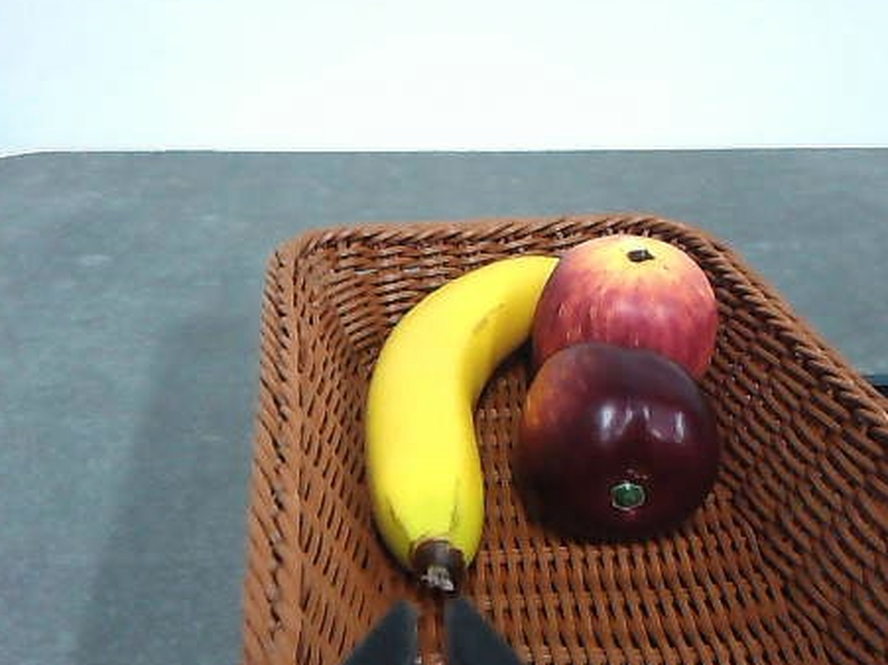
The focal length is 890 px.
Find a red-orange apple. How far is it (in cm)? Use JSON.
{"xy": [625, 300], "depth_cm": 31.9}
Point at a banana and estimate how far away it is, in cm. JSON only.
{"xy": [426, 412], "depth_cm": 29.1}
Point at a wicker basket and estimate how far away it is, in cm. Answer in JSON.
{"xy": [302, 530], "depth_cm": 23.8}
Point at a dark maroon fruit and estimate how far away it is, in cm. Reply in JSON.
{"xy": [617, 435], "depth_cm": 27.2}
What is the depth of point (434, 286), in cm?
40.2
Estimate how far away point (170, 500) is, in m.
0.331
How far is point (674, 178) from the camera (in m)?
0.666
